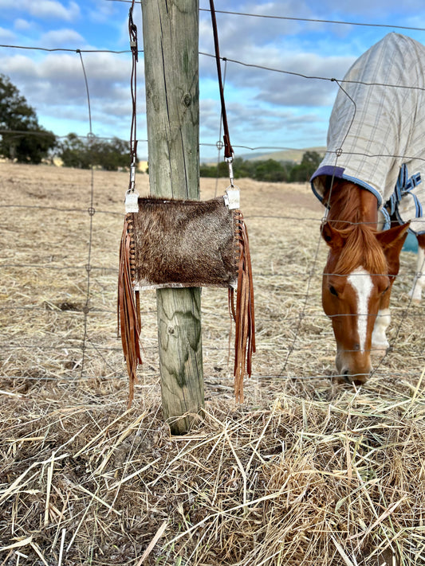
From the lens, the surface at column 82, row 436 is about 119.7 cm away.
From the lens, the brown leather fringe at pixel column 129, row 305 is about 101.3 cm away.
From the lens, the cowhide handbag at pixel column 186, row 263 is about 103.9 cm away.
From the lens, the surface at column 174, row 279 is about 104.7 cm away.
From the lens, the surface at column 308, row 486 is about 108.5 cm away.
